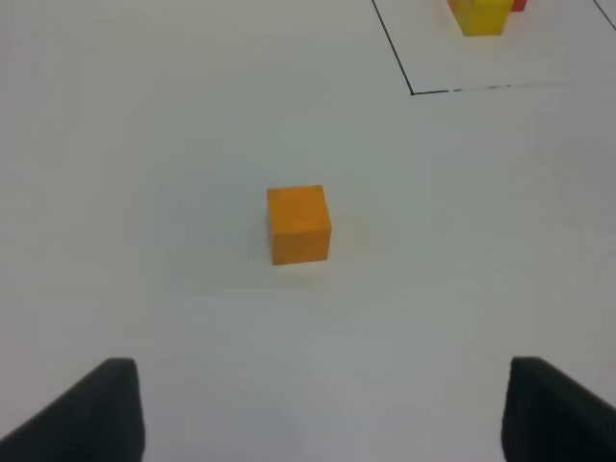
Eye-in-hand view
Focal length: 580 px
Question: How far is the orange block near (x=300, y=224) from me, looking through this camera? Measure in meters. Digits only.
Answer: 0.395

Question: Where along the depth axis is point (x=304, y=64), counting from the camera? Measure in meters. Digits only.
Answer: 0.565

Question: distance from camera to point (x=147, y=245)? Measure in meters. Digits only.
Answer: 0.432

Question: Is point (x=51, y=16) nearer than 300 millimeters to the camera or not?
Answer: no

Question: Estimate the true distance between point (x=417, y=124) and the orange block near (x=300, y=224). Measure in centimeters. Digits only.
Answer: 18.4

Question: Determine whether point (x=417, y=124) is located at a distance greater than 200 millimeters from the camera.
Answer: yes

